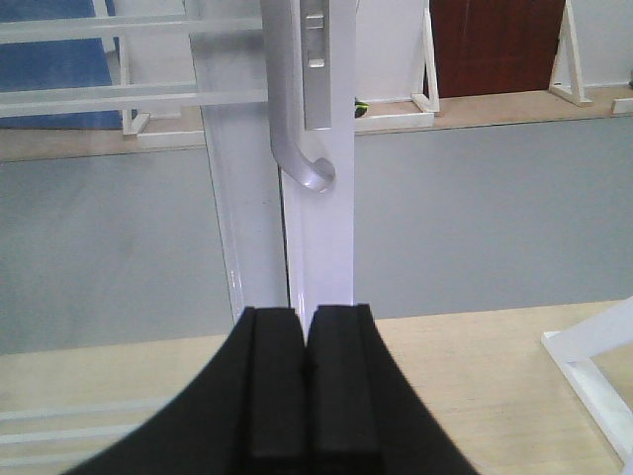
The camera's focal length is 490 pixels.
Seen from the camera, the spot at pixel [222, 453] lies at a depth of 66 mm.
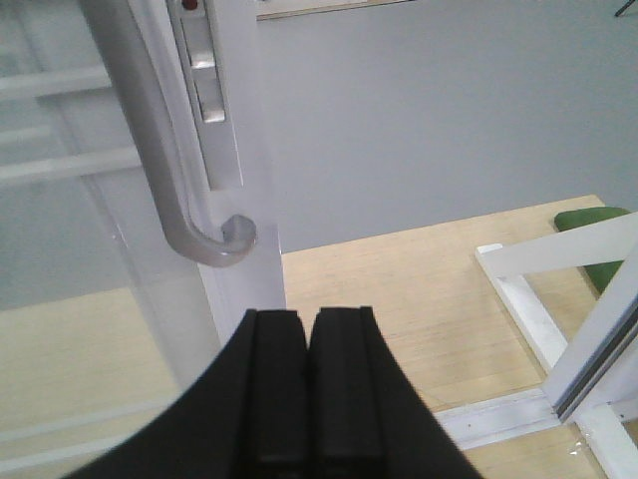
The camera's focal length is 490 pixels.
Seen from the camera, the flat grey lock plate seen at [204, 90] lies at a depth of 318 mm.
